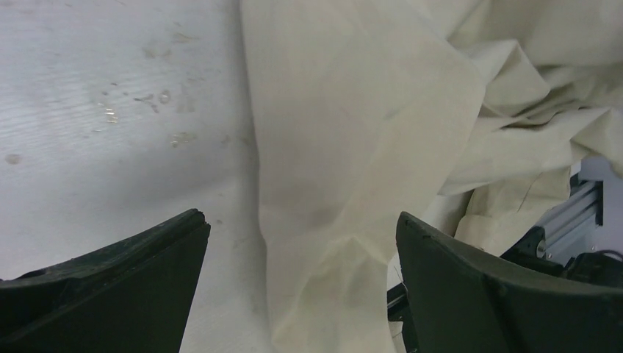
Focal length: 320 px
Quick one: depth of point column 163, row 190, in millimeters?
243 mm.
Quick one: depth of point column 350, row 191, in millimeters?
245 mm.
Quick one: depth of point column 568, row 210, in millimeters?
566 mm.
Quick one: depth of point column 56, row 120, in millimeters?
206 mm.
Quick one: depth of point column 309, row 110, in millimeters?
227 mm.
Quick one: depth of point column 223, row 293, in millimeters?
275 mm.
